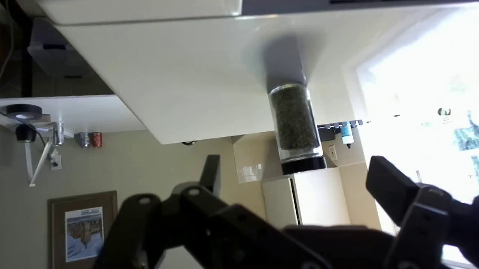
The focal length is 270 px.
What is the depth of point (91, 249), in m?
2.05
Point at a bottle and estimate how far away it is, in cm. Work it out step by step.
Position in the image: (293, 117)
Endpoints: (286, 83), (304, 170)
Span in pixels = √((304 − 286)² + (170 − 83)²) = 89 px
True span ≈ 8.8 cm
Distance = focal length × true span / span in pixels = 270 × 8.8 / 89 = 26.7 cm
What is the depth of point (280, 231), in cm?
8.5
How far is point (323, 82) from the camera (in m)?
0.29
